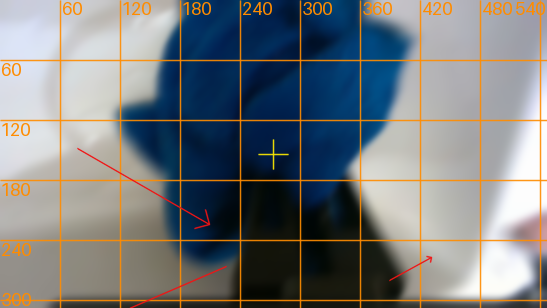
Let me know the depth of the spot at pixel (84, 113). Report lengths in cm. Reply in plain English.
17.6 centimetres, roughly.
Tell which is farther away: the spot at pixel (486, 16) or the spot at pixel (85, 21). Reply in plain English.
The more distant is the spot at pixel (486, 16).
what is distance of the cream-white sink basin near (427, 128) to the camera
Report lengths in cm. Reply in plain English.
It's roughly 22.4 centimetres from the lens.
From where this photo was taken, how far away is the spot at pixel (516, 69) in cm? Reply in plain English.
24.4 centimetres, roughly.
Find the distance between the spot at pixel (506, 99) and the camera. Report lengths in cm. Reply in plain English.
25.2 centimetres from the camera.
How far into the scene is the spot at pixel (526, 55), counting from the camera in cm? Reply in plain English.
24.3 centimetres or so.
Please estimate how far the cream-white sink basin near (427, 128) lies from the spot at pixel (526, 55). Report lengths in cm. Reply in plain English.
It comes to 12.0 centimetres.
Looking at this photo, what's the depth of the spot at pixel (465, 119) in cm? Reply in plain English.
Around 23.9 centimetres.
